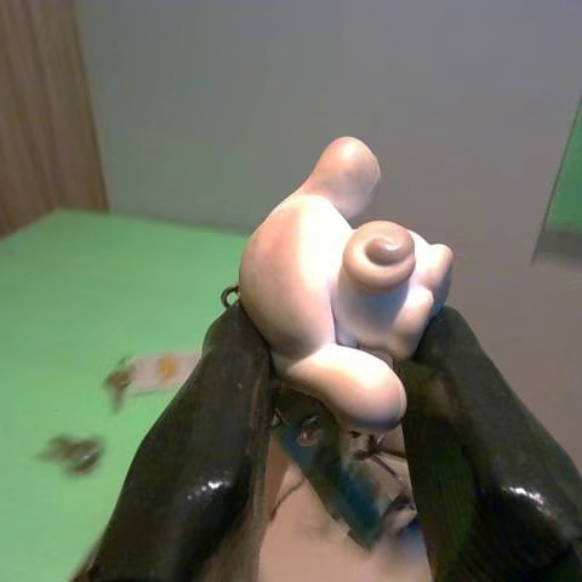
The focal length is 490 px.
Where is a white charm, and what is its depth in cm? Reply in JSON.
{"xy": [341, 297], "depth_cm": 7.7}
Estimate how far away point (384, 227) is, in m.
0.08
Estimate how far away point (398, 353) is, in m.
0.08
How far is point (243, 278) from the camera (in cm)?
8.4
